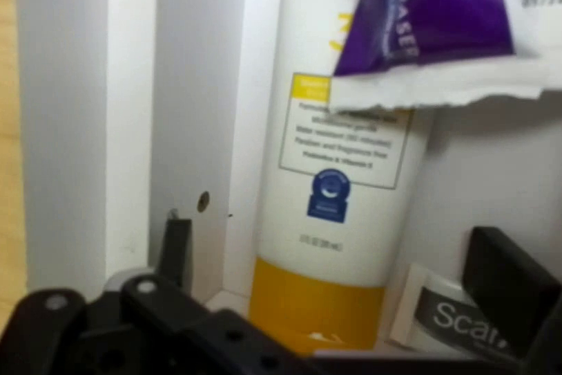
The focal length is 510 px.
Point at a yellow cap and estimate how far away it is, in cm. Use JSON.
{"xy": [315, 314], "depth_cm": 16.8}
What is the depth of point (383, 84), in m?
0.137
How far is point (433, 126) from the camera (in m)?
0.155
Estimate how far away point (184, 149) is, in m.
0.166
